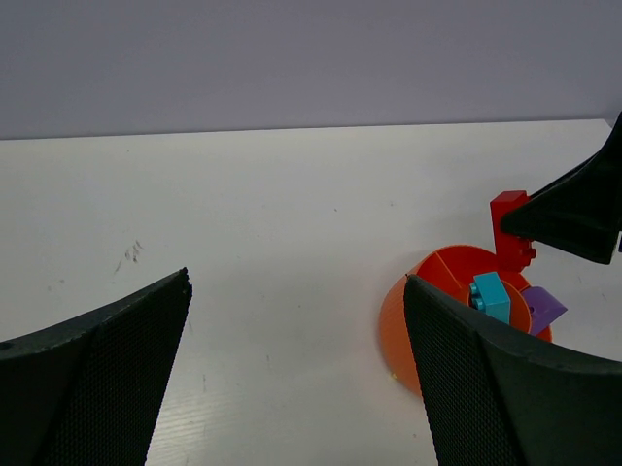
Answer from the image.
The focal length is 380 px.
depth of the purple block seen at (545, 308)
I need it in inches. Format: JSON -> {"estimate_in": 14}
Forward gap along the approach axis between gripper tips and the teal block seen at (489, 295)? I need it in inches. Format: JSON -> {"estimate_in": 3}
Is the teal block seen at (489, 295) leftward or rightward of the gripper? Format: JSON -> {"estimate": "right"}
How far must the arm move sideways so the gripper is aligned with the purple block seen at (545, 308)? I need it in inches. Format: JSON Positive means right. -> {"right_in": 9}
